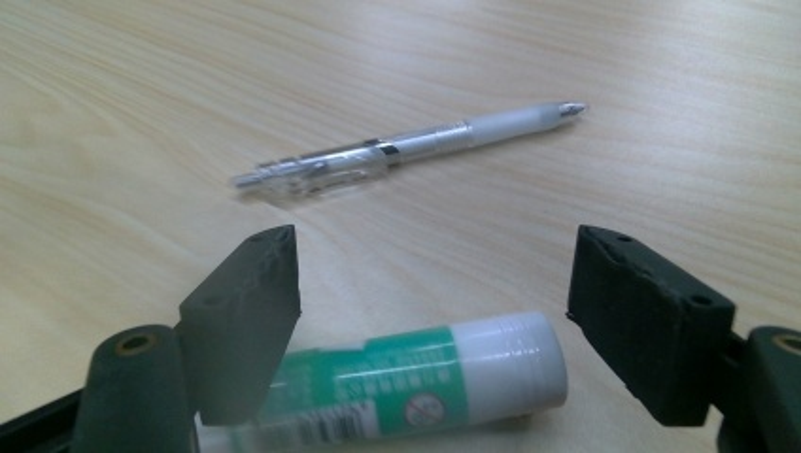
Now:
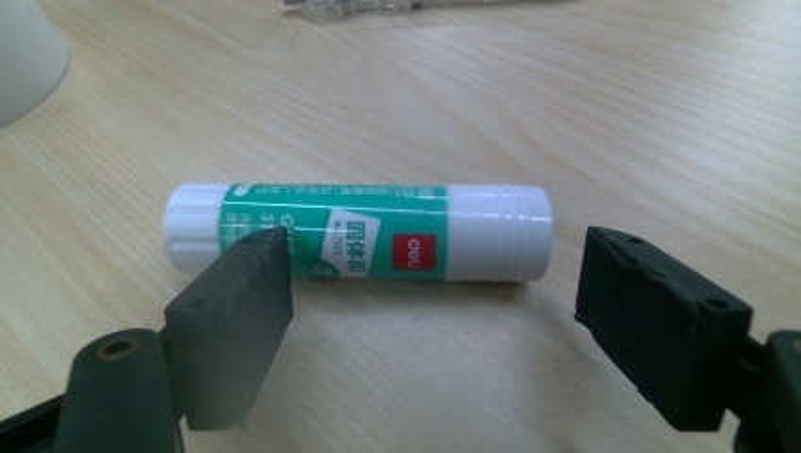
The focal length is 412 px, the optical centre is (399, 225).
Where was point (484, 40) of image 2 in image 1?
[479, 205]
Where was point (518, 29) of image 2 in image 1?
[514, 181]
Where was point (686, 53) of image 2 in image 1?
[704, 191]
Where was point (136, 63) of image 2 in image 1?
[68, 301]
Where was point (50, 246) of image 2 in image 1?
out of view
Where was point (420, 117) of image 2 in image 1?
hidden
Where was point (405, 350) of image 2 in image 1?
out of view
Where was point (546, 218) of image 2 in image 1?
moved
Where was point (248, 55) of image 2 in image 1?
[205, 269]
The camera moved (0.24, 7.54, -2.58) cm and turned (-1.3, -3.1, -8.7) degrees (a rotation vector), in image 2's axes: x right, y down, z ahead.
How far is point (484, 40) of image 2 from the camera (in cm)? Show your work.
Match in image 1: (479, 205)
Lens distortion: small
Without the rotation = (479, 205) rotated by (1.3, 3.1, 8.7) degrees = (505, 210)
Parallax in y = 210 - 40 = 170 px
Pixels from centre = 210 - 225 = -15 px
Depth = (focal length · move down - pixels from centre · move ahead) / parallax = (412 · 7.54 - (-15) · (-2.58)) / 170 = (3106.48 - 38.7) / 170 = 3067.78 / 170 = 18.0 cm
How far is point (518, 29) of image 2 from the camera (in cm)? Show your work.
Match in image 1: (514, 181)
Lens distortion: small
Without the rotation = (514, 181) rotated by (1.3, 3.1, 8.7) degrees = (545, 191)
Parallax in y = 191 - 29 = 162 px
Pixels from centre = 191 - 225 = -34 px
Depth = (focal length · move down - pixels from centre · move ahead) / parallax = (412 · 7.54 - (-34) · (-2.58)) / 162 = (3106.48 - 87.72) / 162 = 3018.76 / 162 = 18.6 cm
